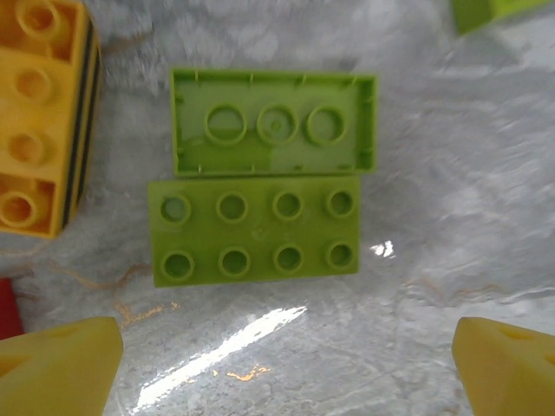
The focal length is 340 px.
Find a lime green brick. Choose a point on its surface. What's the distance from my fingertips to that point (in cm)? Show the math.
Where the fingertips would meet: pixel (286, 336), depth ≈ 9.3 cm
Lime green brick: pixel (257, 229), depth ≈ 10.2 cm
Ahead = object depth - fingertip depth = 10.2 - 9.3 = 0.9 cm
Right of the fingertips ≈ -0.9 cm
Down from the fingertips ≈ -2.9 cm
Straight-line distance = √(ahead² + right² + down²) = √(0.9² + (-0.9)² + (-2.9)²) = 3.2 cm
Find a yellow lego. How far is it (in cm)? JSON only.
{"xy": [50, 65], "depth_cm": 8.7}
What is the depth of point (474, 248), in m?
0.137
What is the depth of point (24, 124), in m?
0.088
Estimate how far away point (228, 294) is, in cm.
12.3
